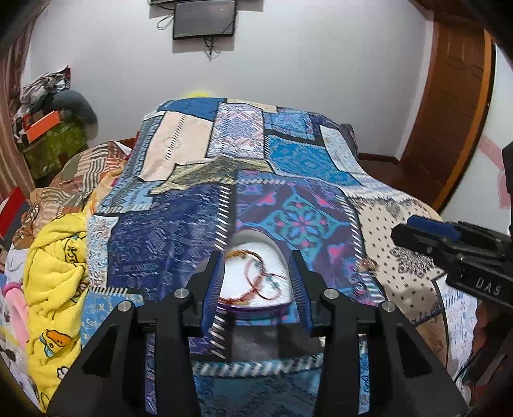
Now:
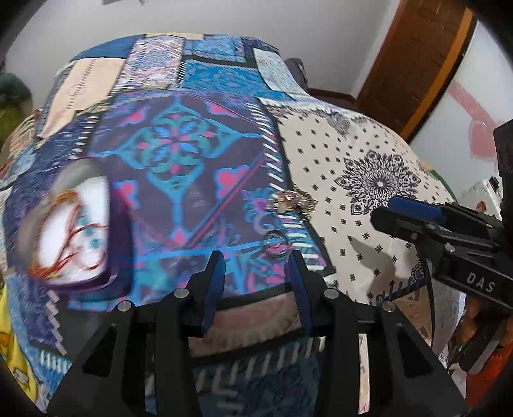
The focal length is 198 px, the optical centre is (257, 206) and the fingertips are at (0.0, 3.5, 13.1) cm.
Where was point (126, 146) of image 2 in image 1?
[268, 222]
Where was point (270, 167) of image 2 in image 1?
[355, 244]
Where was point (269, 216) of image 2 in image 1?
[355, 274]
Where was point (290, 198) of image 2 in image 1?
[365, 263]
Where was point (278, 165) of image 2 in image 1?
[359, 243]
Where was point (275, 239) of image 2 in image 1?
[359, 286]
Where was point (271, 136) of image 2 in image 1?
[355, 223]
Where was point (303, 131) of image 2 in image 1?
[372, 218]
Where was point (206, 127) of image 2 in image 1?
[320, 217]
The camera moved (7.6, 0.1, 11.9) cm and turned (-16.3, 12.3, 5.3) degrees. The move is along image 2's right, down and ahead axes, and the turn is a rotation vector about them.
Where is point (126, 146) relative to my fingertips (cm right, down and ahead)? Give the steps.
In image 1: (268, 222)
Lens distortion: too large to triangulate
Depth ≈ 14.7 cm
Right of the camera ≈ -12.1 cm
Down from the camera ≈ -5.6 cm
From the fingertips = (right, down, depth) − fingertips = (-12.1, -5.6, 14.7) − (0.0, 3.5, 13.1) = (-12.1, -9.1, 1.6) cm
If I closed now, would that point be between the fingertips? no
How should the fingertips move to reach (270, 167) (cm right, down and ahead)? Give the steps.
In image 1: (355, 244)
Lens distortion: too large to triangulate
Depth ≈ 18.1 cm
Right of the camera = (x − centre x) × depth ÷ focal length = (270 − 257) × 18.1 ÷ 198 = 1.2 cm
Down from the camera = (y − centre y) × depth ÷ focal length = (167 − 206) × 18.1 ÷ 198 = -3.6 cm
From the fingertips = (right, down, depth) − fingertips = (1.2, -3.6, 18.1) − (0.0, 3.5, 13.1) = (1.2, -7.1, 5.0) cm
If I closed now, would that point be between the fingertips? no
